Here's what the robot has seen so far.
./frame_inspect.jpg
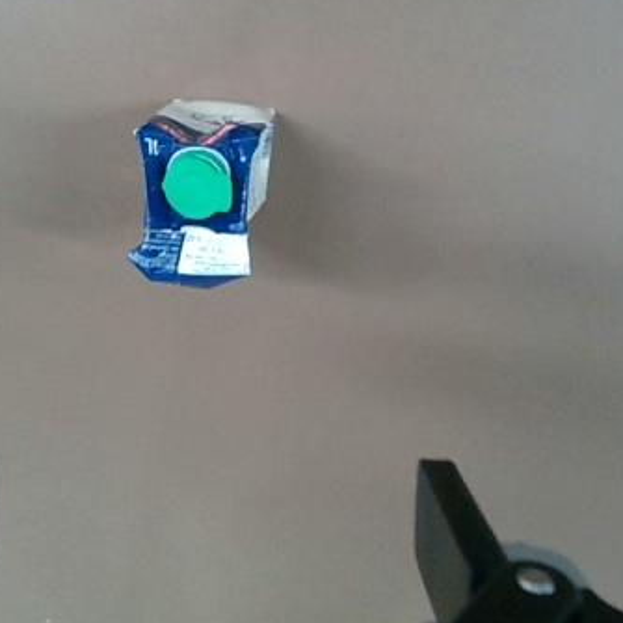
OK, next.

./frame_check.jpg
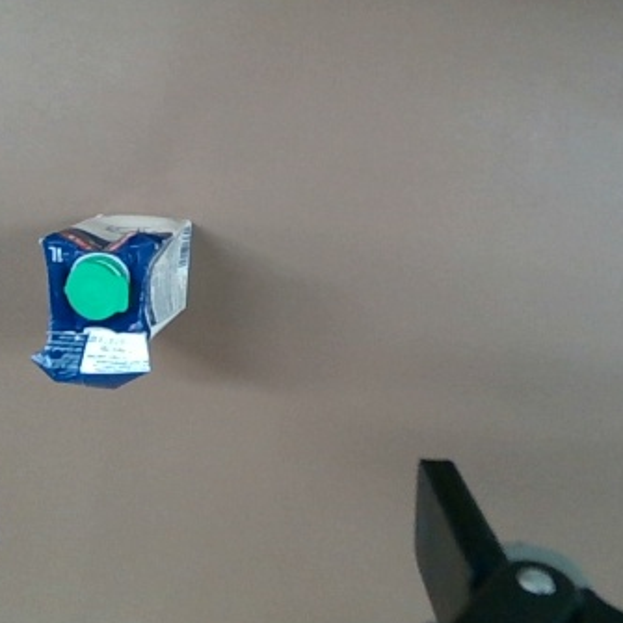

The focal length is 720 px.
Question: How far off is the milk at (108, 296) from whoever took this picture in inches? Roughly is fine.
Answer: 14in

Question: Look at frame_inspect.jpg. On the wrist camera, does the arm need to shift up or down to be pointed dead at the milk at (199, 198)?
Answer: up

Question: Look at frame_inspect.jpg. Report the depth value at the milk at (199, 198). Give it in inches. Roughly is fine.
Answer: 13in

